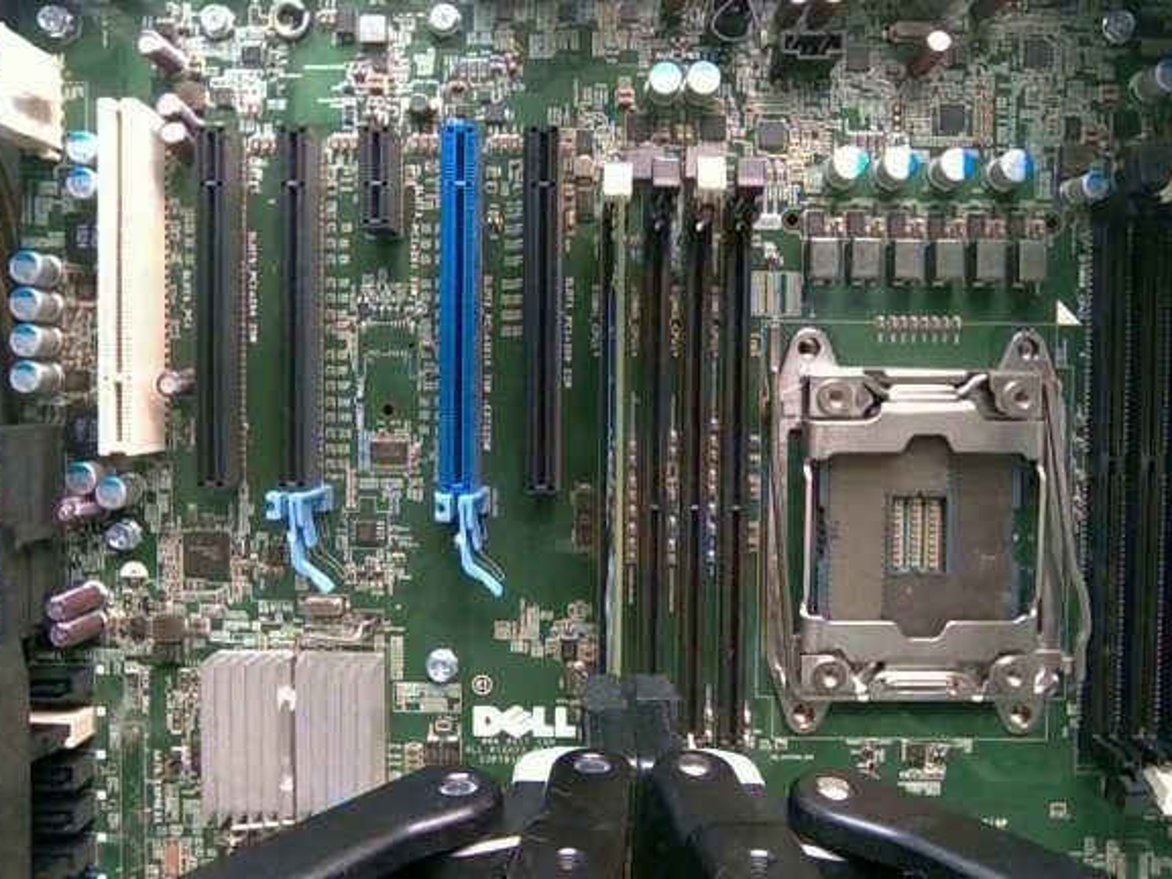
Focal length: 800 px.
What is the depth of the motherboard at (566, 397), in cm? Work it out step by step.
Real span ~ 27.7 cm
Opposite edges: (23, 399), (1107, 397)
Span in pixels = sqrt((1107 - 23)**2 + (399 - 397)**2) = 1084 px
Depth = focal length * real span / span in pixels = 800 * 27.7 / 1084 = 20.4 cm
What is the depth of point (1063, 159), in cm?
20.0
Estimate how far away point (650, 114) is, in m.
0.203
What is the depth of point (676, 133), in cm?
20.3
